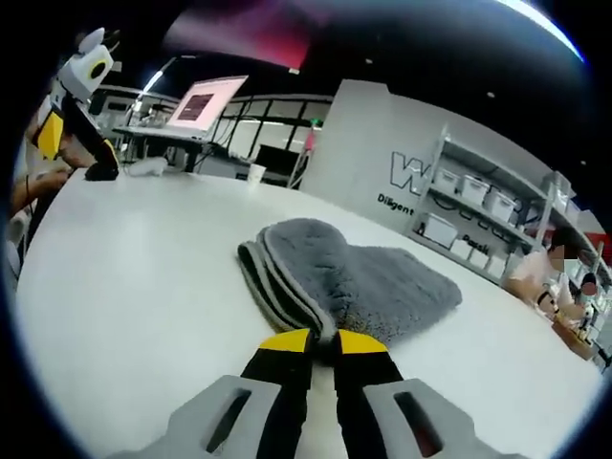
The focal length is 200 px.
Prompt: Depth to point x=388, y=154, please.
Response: 100.0 inches.

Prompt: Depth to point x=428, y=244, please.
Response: 79.3 inches.

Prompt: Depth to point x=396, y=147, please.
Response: 97.8 inches.

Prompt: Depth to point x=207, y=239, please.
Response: 9.3 inches.

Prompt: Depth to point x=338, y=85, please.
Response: 113.7 inches.

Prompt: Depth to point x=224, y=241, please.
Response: 9.8 inches.

